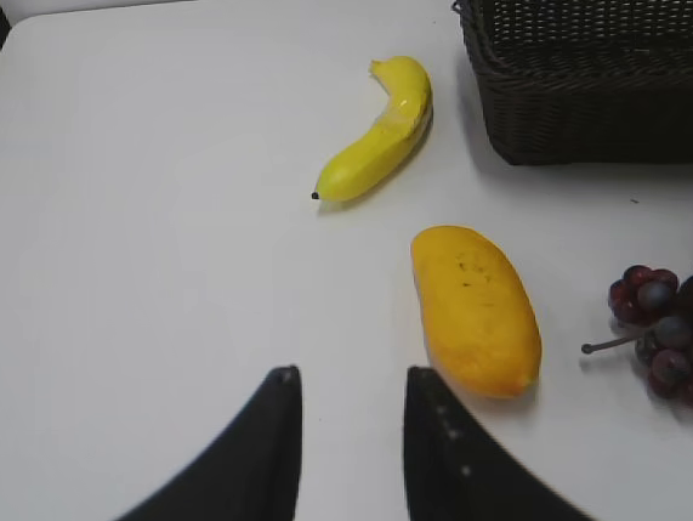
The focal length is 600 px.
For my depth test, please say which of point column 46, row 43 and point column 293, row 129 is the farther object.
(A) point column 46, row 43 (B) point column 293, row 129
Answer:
A
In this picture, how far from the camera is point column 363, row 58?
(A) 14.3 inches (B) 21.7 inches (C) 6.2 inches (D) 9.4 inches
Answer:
B
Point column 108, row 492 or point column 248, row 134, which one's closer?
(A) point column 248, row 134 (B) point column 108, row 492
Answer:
B
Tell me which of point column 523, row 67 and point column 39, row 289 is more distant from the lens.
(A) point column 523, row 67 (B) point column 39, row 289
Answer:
A
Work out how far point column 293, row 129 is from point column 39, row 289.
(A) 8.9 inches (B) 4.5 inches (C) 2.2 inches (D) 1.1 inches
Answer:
A
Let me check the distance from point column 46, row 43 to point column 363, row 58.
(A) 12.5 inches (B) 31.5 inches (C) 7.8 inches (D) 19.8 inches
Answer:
A
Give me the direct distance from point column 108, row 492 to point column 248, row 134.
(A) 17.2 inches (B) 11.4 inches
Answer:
B
